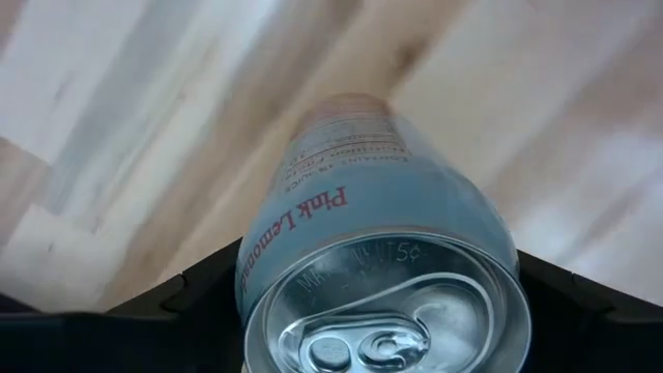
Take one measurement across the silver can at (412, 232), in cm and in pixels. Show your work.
Real size ≈ 6.4 cm
Edges: (248, 233), (507, 232)
Size in the image = √((507 - 248)² + (233 - 232)²) = 259 px
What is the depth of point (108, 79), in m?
0.180
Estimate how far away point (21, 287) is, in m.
0.220
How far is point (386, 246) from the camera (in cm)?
7.1
